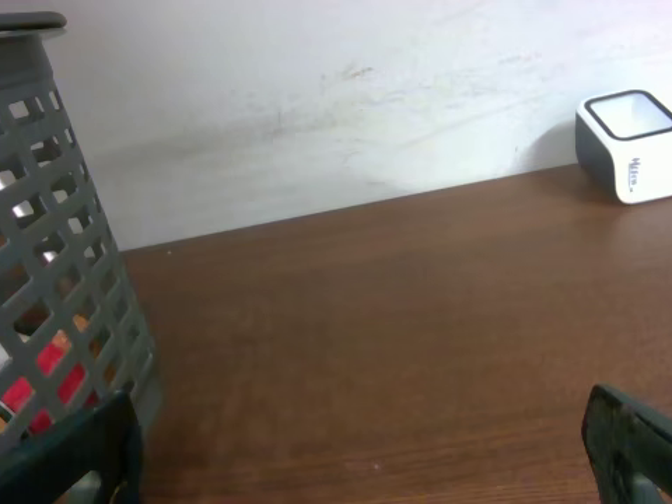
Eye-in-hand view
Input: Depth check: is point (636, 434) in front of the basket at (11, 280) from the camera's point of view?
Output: Yes
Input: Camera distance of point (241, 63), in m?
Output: 0.565 meters
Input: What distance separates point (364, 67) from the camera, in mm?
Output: 554 millimeters
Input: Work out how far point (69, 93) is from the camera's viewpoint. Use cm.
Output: 60.6 centimeters
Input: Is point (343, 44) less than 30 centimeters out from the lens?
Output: No
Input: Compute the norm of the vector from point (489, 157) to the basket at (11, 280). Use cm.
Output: 52.9 centimeters
